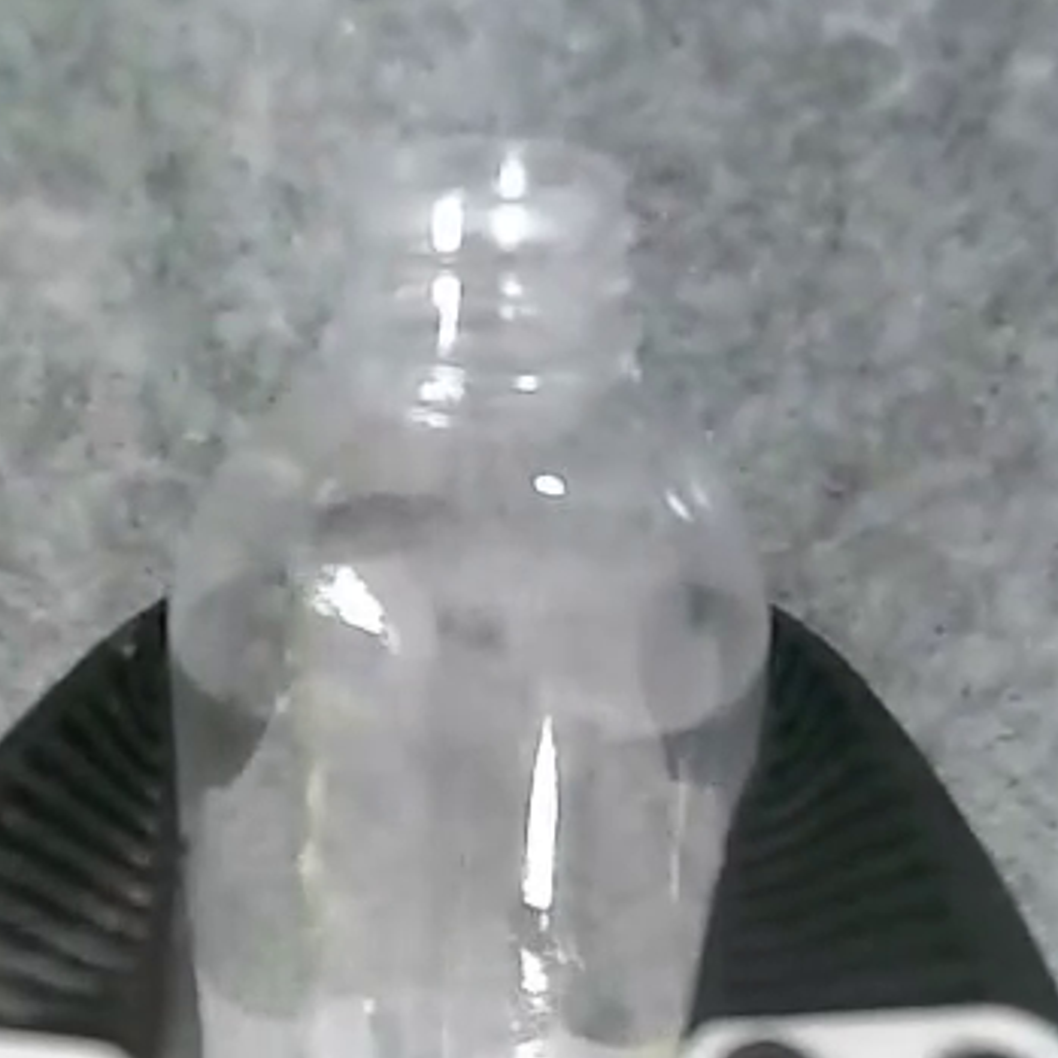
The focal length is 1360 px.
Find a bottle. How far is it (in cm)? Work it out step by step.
Pixel: (468, 619)
Endpoints: (174, 629), (765, 629)
Size in the image = 765 − 174 = 591 px
Actual size ≈ 4.9 cm
Depth = focal length × actual size / size in the image = 1360 × 4.9 / 591 = 11.3 cm
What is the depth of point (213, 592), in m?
0.11
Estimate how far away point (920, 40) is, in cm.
10.2
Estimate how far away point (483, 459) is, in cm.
10.7
